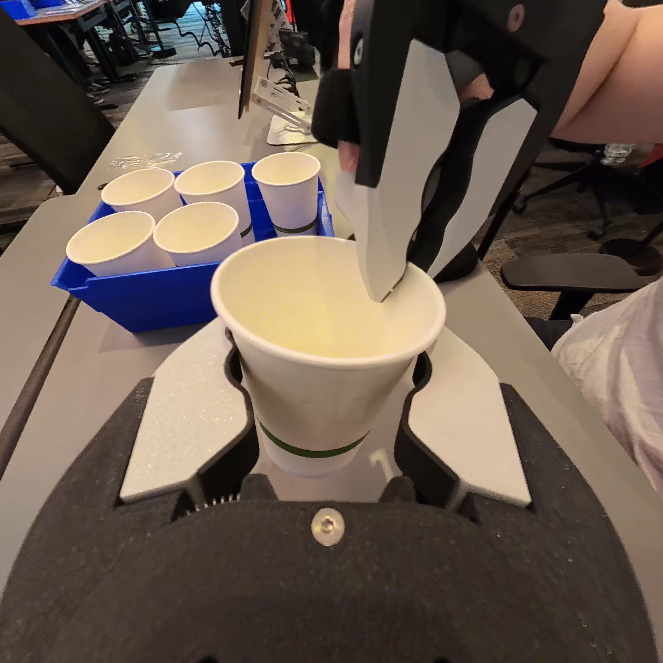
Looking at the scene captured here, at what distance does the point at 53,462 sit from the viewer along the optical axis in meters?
0.27

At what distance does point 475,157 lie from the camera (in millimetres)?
109

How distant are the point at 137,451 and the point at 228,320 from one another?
40mm

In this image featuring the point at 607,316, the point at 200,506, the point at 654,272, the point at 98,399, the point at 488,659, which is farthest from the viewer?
the point at 654,272

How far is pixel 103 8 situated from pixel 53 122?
440.8 cm

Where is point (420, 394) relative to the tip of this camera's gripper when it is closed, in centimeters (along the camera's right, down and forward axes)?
(2.7, 2.6, -6.2)

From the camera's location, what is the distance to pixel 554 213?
1592 mm

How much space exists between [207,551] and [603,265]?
2.454 ft

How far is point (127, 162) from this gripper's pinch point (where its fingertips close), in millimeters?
923

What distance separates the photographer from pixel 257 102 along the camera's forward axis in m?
0.70

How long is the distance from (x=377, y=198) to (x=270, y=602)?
0.11 metres

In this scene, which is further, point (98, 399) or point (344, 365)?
point (98, 399)

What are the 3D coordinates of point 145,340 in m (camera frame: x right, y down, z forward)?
(-0.236, 0.011, 0.354)

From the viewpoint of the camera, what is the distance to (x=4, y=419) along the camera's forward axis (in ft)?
0.99

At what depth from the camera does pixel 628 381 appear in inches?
11.52

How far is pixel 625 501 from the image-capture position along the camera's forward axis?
0.752 feet

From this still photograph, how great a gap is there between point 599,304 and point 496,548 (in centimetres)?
163.4

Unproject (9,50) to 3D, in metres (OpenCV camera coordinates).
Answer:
(-0.930, -0.811, 0.804)

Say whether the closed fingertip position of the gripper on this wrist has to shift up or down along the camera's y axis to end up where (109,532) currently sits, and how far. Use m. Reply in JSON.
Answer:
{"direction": "down", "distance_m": 0.045}

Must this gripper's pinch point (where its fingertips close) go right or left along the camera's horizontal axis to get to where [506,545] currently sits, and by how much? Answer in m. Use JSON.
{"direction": "right", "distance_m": 0.033}

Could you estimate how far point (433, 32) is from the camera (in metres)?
0.08

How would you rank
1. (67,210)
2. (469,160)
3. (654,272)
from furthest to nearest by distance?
(654,272)
(67,210)
(469,160)

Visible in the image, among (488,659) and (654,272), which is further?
(654,272)

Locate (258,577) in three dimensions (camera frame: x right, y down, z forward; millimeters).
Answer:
(-11, 38, 43)

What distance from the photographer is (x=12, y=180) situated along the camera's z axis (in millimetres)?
2220

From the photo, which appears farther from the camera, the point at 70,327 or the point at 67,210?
the point at 67,210

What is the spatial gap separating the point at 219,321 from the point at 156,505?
0.07 m
